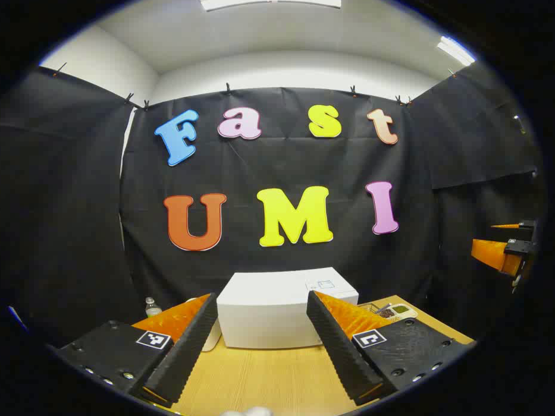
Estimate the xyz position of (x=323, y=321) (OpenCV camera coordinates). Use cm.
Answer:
(3.3, 8.8, 10.7)

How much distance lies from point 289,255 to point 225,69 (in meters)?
1.33

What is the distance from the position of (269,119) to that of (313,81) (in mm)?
478

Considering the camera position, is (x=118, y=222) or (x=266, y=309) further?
(x=118, y=222)

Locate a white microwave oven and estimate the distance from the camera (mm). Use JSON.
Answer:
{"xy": [273, 315], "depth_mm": 409}

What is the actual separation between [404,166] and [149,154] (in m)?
1.36

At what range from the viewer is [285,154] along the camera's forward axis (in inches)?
33.93

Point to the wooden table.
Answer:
[255,377]

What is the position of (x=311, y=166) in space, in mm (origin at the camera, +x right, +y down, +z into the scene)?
(162, -221, 870)

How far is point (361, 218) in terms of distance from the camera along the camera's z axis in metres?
0.84

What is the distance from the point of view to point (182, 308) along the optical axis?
0.11m

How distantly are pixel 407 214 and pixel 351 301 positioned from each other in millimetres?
708

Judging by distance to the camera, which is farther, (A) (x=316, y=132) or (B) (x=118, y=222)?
(A) (x=316, y=132)

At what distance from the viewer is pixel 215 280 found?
29.62 inches

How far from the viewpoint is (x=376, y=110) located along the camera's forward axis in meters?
0.92

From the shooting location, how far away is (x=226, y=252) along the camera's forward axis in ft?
2.58

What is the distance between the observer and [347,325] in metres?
0.09

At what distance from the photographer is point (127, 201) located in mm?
705

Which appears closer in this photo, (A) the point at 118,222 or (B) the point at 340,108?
(A) the point at 118,222
